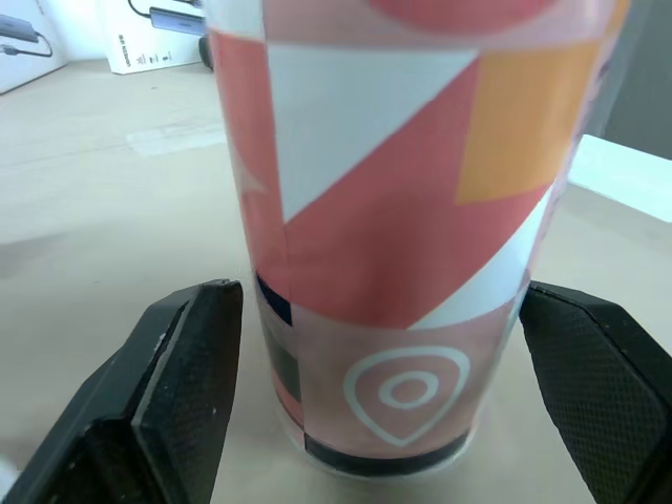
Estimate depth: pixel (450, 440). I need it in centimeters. 9.4 cm
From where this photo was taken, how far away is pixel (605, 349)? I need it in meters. 0.067 m
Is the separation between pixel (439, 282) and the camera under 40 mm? no
